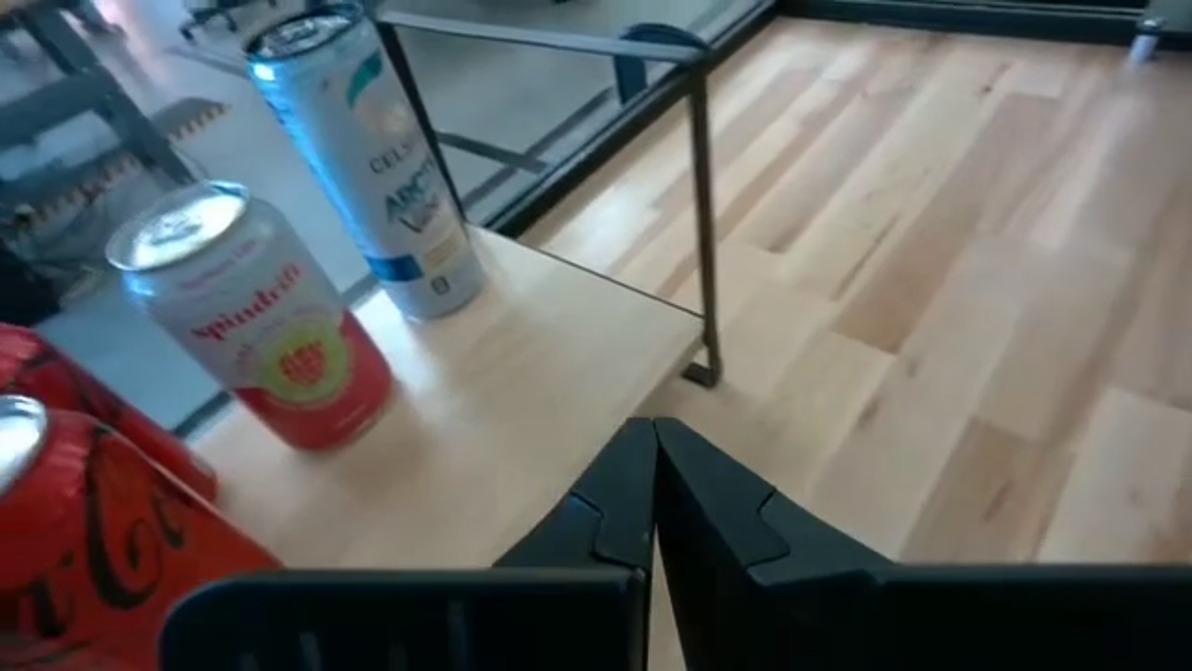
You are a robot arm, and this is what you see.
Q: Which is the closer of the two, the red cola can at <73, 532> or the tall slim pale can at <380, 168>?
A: The red cola can, by the look of it.
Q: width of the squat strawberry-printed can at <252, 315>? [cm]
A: I'd say 6.2 cm.
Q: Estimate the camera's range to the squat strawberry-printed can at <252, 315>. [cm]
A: Roughly 23.7 cm.
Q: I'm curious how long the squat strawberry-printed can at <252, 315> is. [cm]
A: I'd guess 13.2 cm.
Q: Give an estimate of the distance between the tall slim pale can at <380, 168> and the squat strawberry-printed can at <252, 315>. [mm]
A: I'd say 90 mm.
